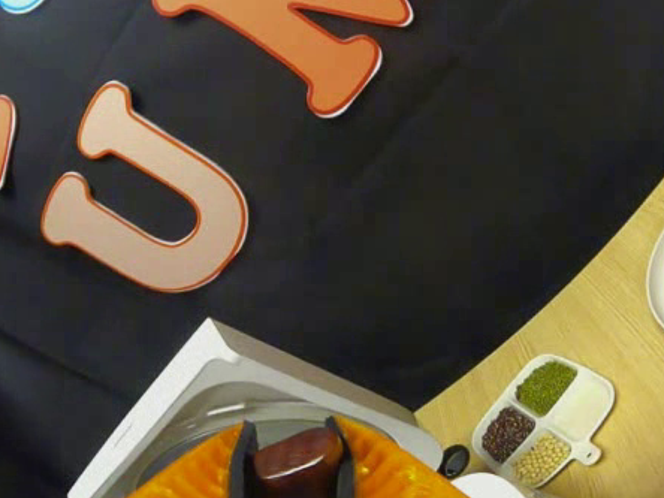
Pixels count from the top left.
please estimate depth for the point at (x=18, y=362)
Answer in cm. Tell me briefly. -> In camera coordinates, the point at (x=18, y=362) has a depth of 78 cm.
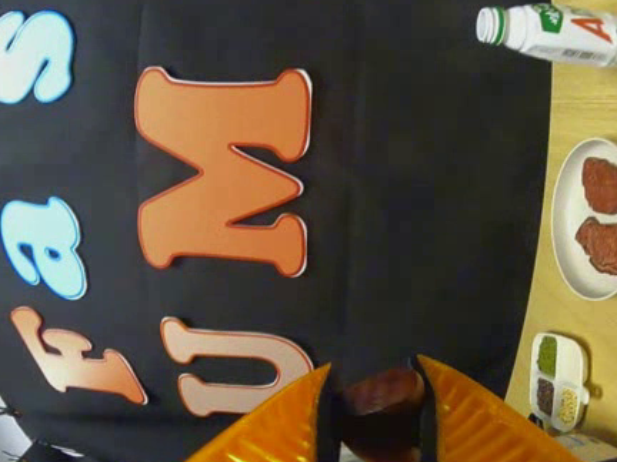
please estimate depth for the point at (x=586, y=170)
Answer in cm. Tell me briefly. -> In camera coordinates, the point at (x=586, y=170) has a depth of 50 cm.
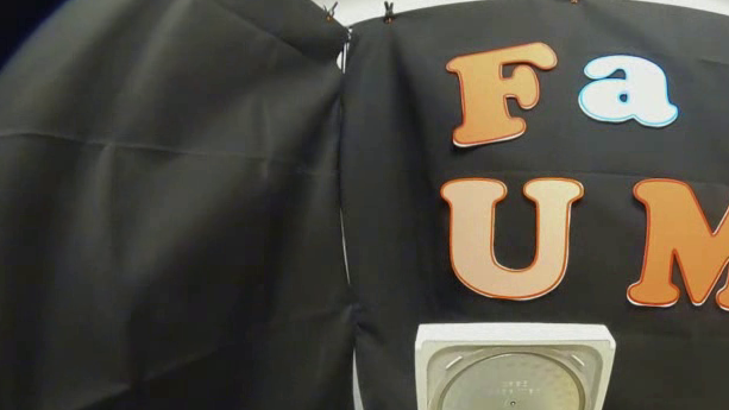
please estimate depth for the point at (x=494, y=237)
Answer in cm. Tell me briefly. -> In camera coordinates, the point at (x=494, y=237) has a depth of 85 cm.
